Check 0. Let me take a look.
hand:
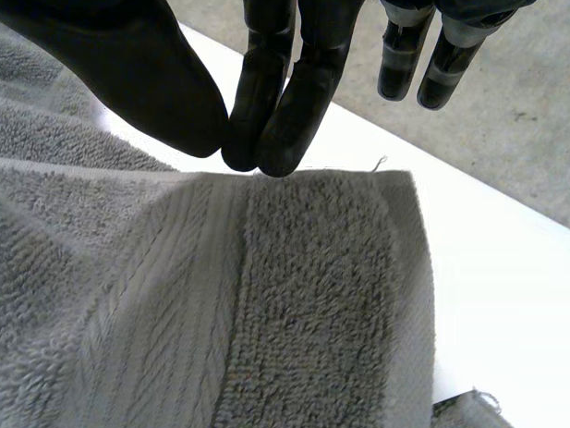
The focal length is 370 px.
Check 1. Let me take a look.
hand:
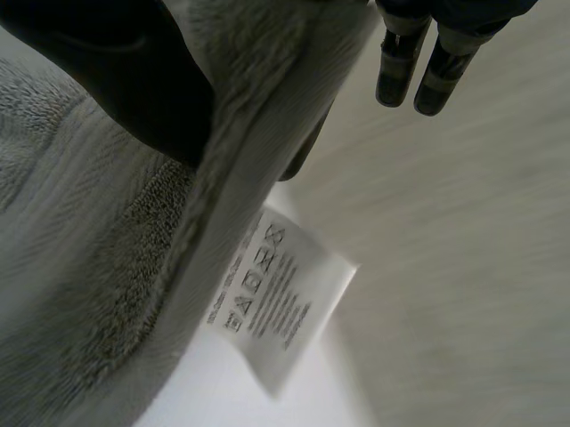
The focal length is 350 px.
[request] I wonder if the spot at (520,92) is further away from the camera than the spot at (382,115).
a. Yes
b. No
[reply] b
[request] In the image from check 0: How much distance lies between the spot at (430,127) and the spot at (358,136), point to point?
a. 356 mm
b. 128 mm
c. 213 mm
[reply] b
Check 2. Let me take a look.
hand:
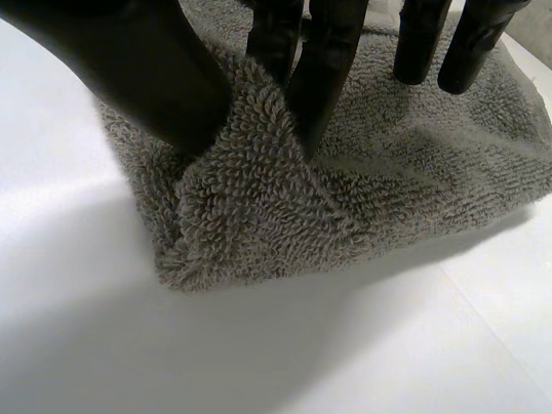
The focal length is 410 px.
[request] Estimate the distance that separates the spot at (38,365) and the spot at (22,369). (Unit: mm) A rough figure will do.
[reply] 6 mm.
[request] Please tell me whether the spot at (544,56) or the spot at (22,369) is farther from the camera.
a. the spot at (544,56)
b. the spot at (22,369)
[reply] a
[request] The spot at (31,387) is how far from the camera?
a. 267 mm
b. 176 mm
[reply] b
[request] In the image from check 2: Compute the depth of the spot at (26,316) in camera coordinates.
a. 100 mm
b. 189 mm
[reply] b
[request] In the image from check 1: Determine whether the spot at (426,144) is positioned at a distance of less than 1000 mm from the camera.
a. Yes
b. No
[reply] a
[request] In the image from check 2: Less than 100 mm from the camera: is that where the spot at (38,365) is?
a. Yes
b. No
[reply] b
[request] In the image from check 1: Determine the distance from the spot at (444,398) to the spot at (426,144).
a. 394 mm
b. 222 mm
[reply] a
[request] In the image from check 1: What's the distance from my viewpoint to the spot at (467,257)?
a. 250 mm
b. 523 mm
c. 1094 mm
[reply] b
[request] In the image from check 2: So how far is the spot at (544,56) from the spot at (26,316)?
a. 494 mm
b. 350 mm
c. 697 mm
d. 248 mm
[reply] c
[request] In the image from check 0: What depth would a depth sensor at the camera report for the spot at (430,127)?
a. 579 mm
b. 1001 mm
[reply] a
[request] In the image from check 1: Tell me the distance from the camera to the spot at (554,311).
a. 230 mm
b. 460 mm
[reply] b
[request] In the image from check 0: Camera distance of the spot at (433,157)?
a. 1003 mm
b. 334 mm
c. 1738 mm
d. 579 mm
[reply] d
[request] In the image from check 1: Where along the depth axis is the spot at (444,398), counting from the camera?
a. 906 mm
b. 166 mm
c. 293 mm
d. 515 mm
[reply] d
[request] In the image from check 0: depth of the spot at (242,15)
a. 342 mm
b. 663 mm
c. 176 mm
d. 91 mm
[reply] b
